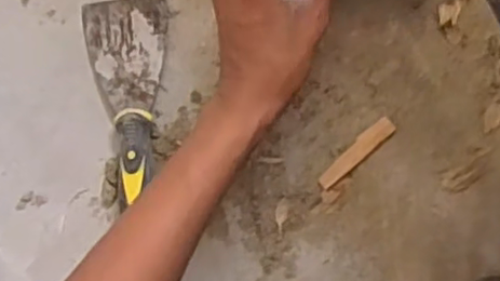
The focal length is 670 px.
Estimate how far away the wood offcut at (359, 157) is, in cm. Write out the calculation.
Edge pixels: (319, 186), (392, 121)
Real size ≈ 7.7 cm
Size in pixels = sqrt((392 - 319)^2 + (186 - 121)^2) = 98 px
Distance from the camera = focal length * real size / size in pixels = 670 * 7.7 / 98 = 52.6 cm
